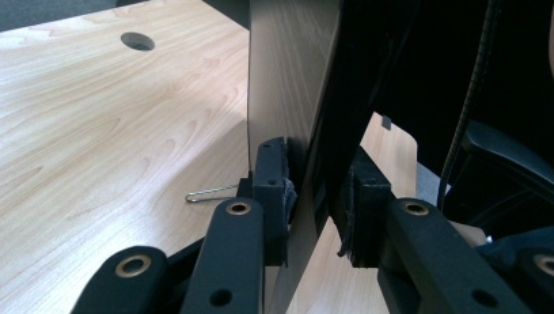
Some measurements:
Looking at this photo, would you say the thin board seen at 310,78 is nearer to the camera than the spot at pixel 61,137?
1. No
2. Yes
2
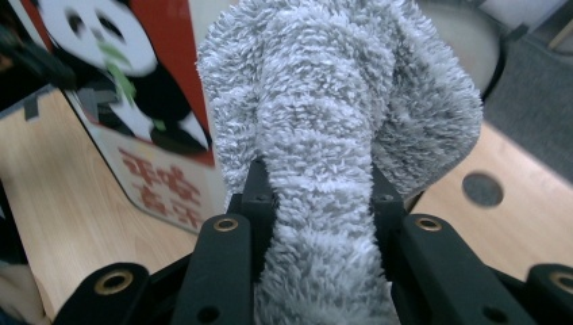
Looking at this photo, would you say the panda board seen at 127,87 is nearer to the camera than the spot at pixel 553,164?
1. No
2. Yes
2
